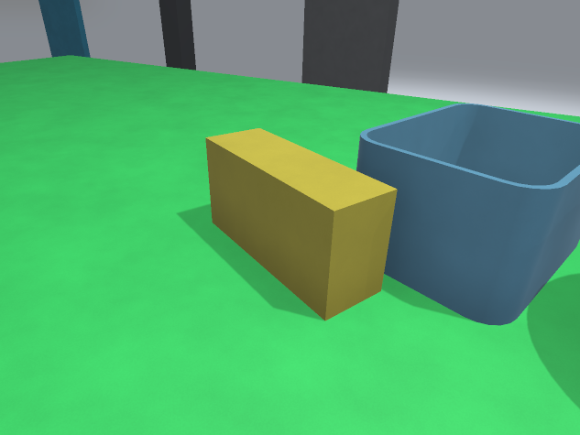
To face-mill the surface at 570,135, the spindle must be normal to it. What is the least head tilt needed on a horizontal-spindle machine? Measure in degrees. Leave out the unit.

0

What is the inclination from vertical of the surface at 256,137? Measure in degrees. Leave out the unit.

90

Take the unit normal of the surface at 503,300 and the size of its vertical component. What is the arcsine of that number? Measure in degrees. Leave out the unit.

0

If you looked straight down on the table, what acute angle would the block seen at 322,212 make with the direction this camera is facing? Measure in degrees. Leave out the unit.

37

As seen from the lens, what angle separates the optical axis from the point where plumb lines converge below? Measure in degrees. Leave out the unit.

62

